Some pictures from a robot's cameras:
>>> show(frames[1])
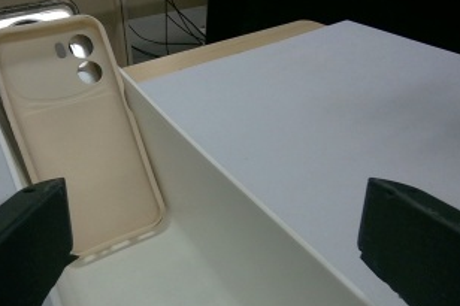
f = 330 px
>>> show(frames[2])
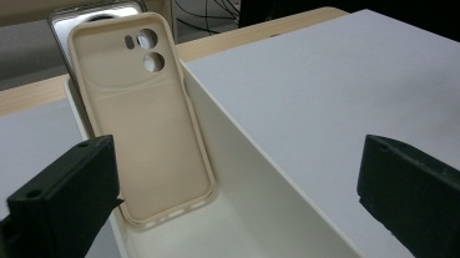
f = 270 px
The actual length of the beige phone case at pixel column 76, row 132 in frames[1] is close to 168 millimeters.
